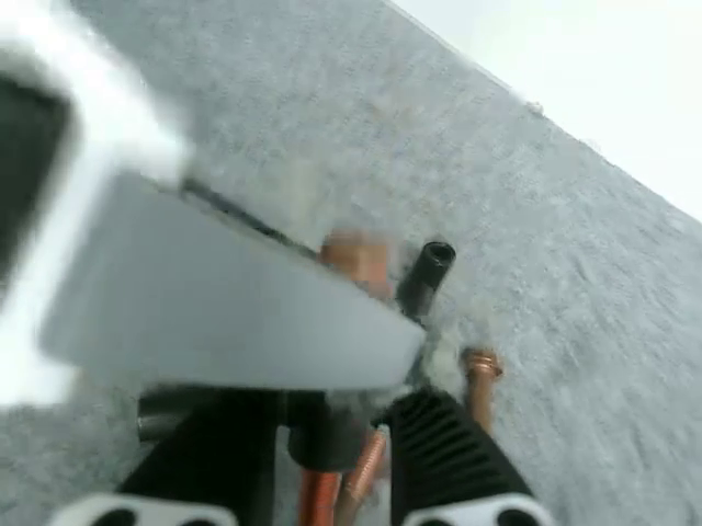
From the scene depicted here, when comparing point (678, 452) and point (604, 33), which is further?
point (604, 33)

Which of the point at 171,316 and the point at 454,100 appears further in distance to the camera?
the point at 454,100

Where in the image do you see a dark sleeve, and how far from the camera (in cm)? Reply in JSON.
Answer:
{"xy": [318, 431], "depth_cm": 10.3}

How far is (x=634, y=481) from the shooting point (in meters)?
0.222

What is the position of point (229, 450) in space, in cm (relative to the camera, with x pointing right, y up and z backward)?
(-2.3, -3.2, -8.5)

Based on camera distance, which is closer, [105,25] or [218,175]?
[218,175]

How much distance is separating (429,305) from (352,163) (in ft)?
0.394

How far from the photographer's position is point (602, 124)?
0.427 meters

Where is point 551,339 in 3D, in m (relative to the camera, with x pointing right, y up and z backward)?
(0.101, -0.041, -0.267)

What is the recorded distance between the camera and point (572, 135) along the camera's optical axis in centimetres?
44.4

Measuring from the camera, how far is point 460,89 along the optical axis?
44.4 cm

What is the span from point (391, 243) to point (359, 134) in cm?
10.7

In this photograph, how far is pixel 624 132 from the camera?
417mm

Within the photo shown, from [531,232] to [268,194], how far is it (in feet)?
0.566

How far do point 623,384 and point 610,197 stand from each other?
18.1 centimetres

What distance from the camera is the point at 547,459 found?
0.714 ft

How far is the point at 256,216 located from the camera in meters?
0.267

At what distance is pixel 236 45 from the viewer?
38.7 centimetres
